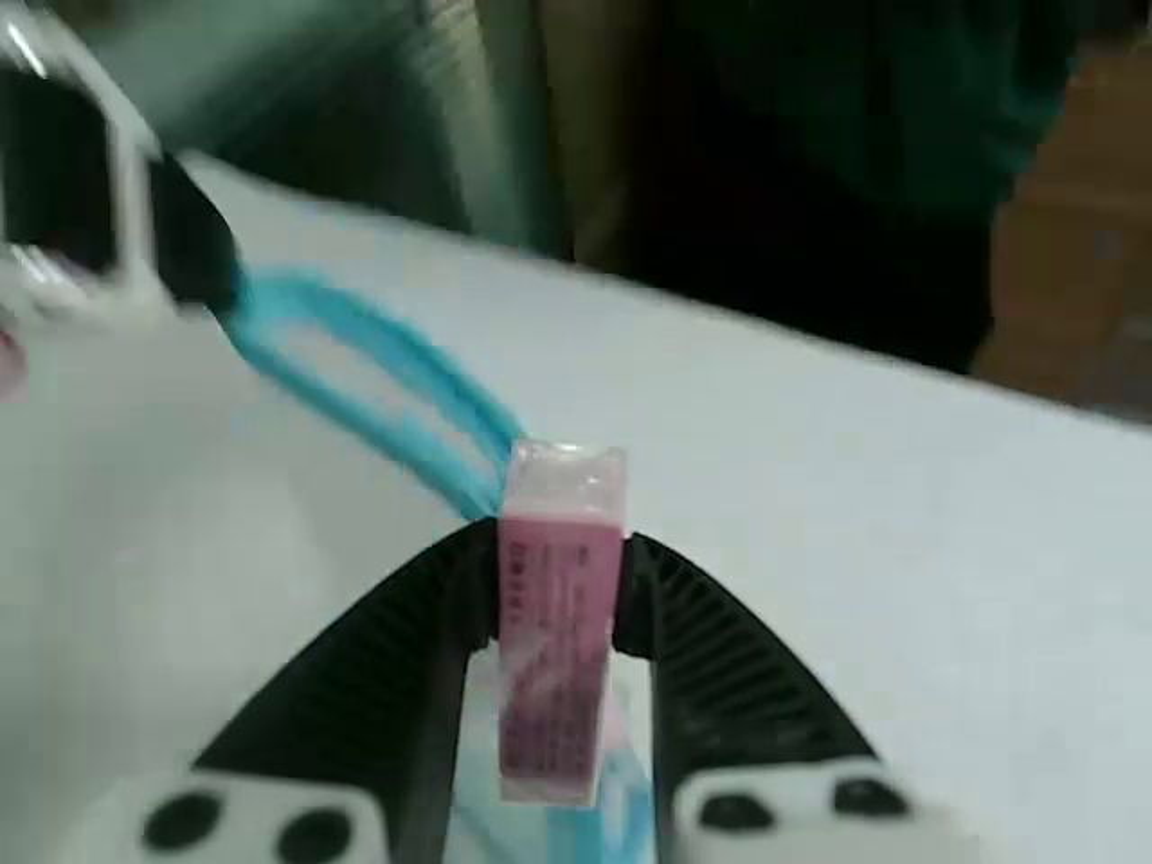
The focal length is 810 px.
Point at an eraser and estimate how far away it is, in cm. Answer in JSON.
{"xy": [548, 693], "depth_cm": 13.6}
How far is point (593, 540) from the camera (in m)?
0.122
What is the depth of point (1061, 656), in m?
0.331
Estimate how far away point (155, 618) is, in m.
0.374
